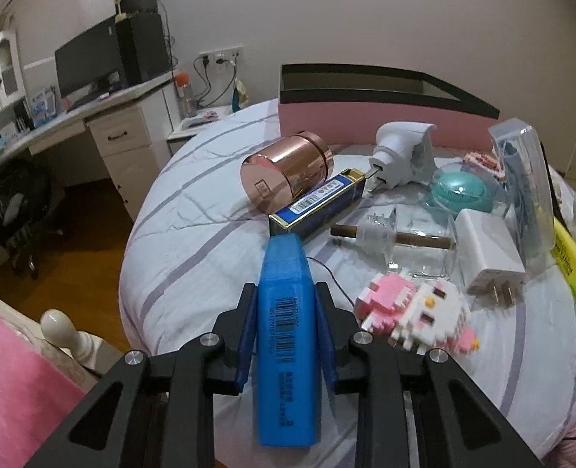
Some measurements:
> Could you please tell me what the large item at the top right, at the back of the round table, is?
It is an open box or tray with pinkish sides and a dark rim.
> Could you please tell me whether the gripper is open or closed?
Partly open, around an object
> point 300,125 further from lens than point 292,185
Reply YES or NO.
YES
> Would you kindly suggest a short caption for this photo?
Robot gripper over a cluttered marble-patterned table
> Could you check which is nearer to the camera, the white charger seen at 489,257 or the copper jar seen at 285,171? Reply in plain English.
In the depth comparison of the white charger seen at 489,257 and the copper jar seen at 285,171, the closer one is the white charger.
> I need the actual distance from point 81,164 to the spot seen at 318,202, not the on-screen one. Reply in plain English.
Between point 81,164 and the spot seen at 318,202, the distance is 222.8 cm.
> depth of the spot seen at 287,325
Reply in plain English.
The camera is separated from the spot seen at 287,325 by 9.7 cm.
